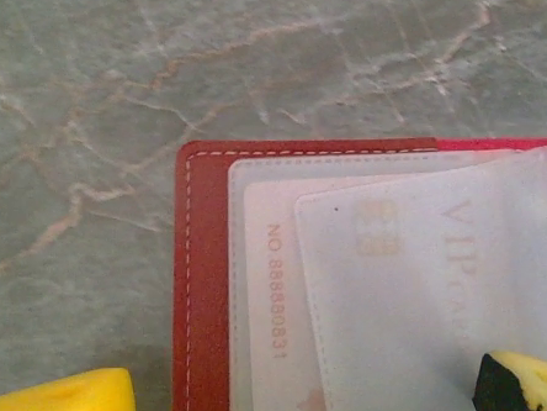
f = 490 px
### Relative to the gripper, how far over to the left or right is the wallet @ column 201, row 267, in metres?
Around 0.023 metres to the left.

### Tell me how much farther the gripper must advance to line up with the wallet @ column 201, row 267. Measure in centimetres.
About 2.0 centimetres, forward only.

